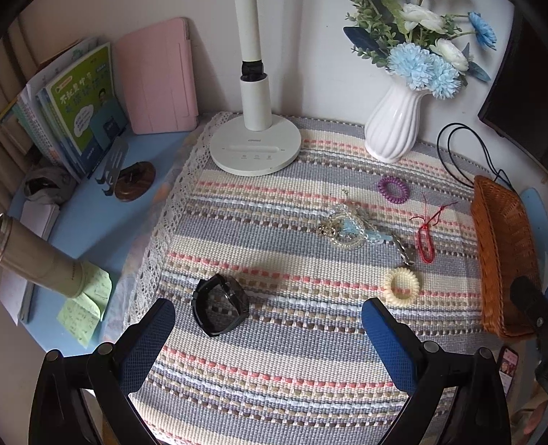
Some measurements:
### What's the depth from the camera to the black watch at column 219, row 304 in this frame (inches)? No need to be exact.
10 in

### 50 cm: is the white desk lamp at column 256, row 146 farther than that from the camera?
no

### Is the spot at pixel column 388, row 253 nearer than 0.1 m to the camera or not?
no

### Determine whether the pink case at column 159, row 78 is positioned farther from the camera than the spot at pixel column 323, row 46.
yes

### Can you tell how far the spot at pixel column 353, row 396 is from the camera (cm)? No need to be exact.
19 cm

